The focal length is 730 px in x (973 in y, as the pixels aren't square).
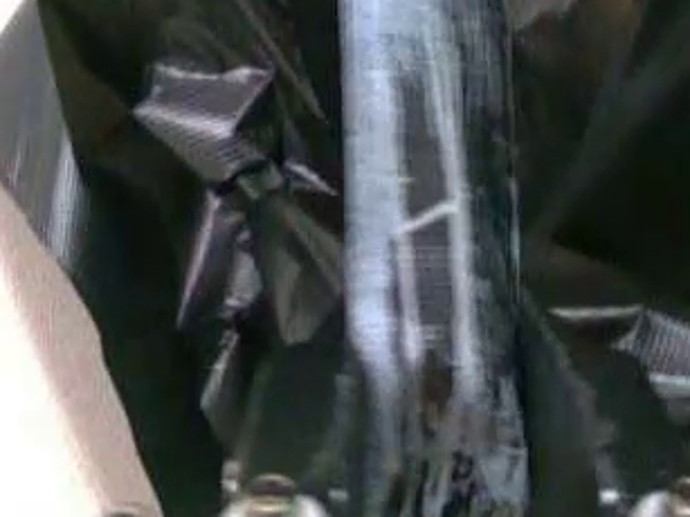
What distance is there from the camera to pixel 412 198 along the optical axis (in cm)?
12.1

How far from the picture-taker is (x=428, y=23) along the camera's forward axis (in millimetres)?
128

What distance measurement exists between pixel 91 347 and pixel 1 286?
0.100 feet

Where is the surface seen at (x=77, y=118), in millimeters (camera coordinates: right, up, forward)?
(-64, 25, 182)

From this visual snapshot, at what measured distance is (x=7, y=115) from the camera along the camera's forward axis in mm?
198

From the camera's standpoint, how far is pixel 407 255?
0.119 meters

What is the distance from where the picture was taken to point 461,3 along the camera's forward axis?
13.0 centimetres

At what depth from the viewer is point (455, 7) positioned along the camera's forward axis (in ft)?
0.425

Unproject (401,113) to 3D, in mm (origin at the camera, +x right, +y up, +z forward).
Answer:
(10, 18, 124)

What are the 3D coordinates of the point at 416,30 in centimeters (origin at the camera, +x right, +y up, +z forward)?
(1.3, 2.9, 12.8)

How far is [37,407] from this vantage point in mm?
224

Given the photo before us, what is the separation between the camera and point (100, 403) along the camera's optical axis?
0.237 m

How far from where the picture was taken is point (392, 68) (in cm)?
12.6
